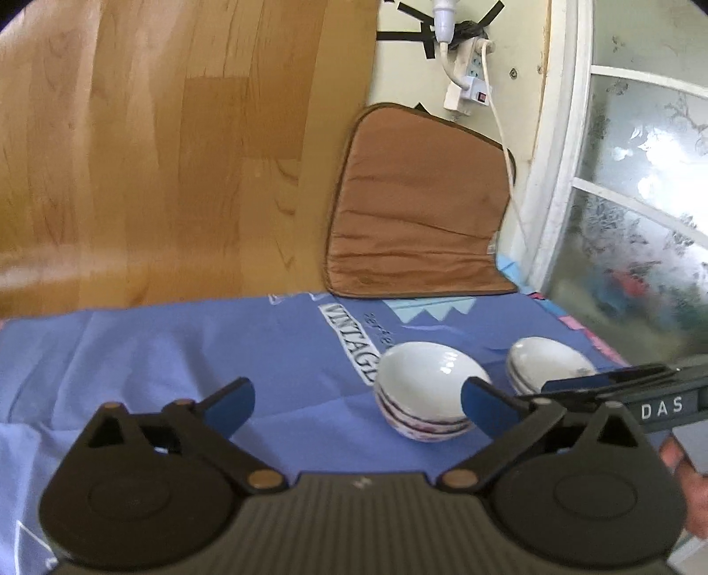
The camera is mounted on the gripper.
- Looking at this photo, what's the depth of pixel (517, 111)?
- 56.1cm.
- camera-to-pixel (436, 300) minus camera-to-pixel (254, 36)?
- 18.5cm.
- How far does pixel (478, 354) lie from the point of view of this shot?
- 37.4cm.
- is pixel (99, 288) behind pixel (489, 199) depth-wise
Answer yes or no.
- No.
- How far does the camera sit from pixel (278, 158)?
- 44.1cm.
- Please compute the straight-line distance between pixel (489, 199) and pixel (478, 354).
- 37.6cm.
